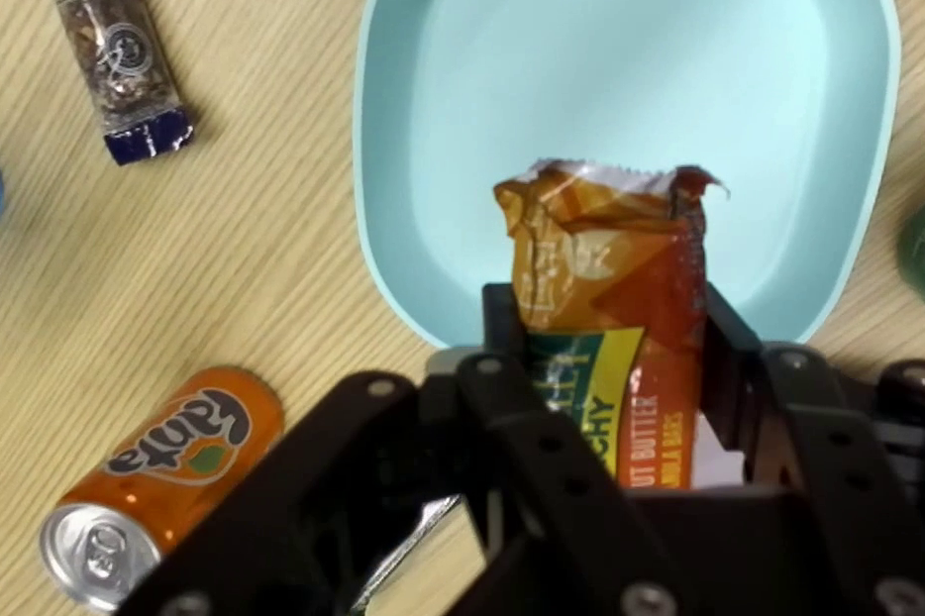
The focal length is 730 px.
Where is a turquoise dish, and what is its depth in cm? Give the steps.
Pixel: (619, 42)
Edges: (353, 124), (890, 124)
Apparent span = 890 - 353 = 537 px
True span ~ 19.2 cm
Distance from the camera = focal length * true span / apparent span = 730 * 19.2 / 537 = 26.1 cm
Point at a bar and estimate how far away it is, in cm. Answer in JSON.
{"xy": [606, 241], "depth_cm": 14.1}
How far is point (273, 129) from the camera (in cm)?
32.0
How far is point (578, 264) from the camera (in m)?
0.14
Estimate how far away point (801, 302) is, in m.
0.28
